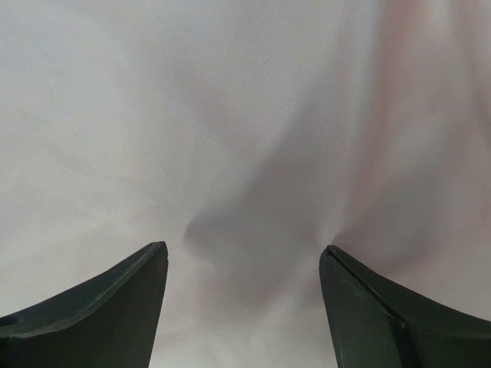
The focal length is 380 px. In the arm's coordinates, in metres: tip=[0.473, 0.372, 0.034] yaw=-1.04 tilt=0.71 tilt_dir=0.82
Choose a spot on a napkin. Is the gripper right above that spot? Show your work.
Napkin: at (140, 130)
Where the gripper would land: (249, 243)
Gap right in the picture ≈ -0.047 m
Gap up in the picture ≈ 0.047 m
Picture right, in the arm's axes = (cos(yaw), sin(yaw)) = (cos(-1.04), sin(-1.04)) = (0.506, -0.862)
Picture up, in the arm's axes = (-sin(yaw), cos(yaw)) = (0.862, 0.506)
Move = gap right · picture right + gap up · picture up = -0.047 · (0.506, -0.862) + 0.047 · (0.862, 0.506) = (0.017, 0.064) m
New position = tip + move = (0.473, 0.372) + (0.017, 0.064) = (0.490, 0.436) m
Length of the move = √(0.017² + 0.064²) = 0.066 m
Lined up (within 0.02 m)? 0.066 ≥ 0.02, so no
